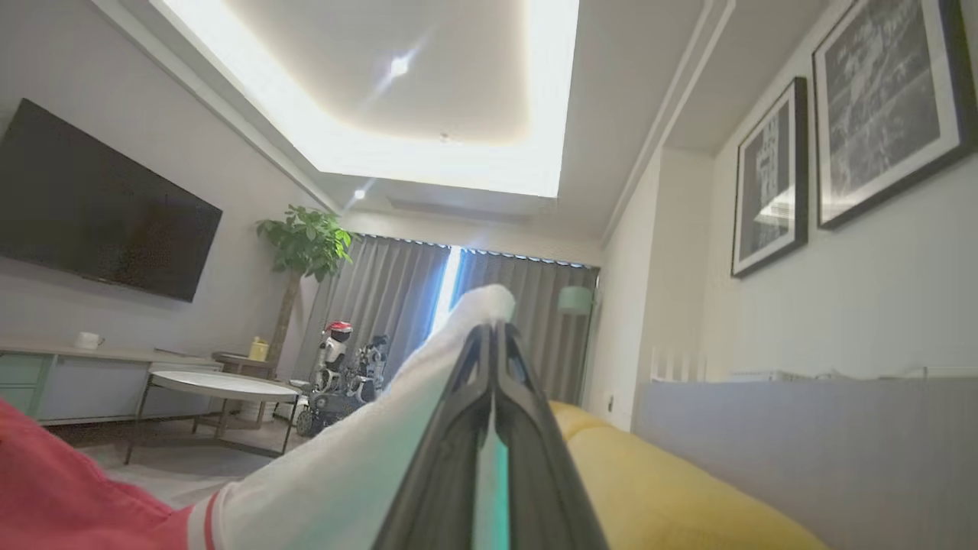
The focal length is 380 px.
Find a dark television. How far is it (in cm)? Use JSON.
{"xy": [99, 207], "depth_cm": 200.9}
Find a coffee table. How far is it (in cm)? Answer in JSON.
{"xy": [222, 384], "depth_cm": 203.9}
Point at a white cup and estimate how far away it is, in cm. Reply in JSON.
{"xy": [87, 341], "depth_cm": 192.8}
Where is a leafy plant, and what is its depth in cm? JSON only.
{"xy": [306, 240], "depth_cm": 343.8}
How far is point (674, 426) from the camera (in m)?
1.242
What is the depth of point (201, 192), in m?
2.702
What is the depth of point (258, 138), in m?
3.093
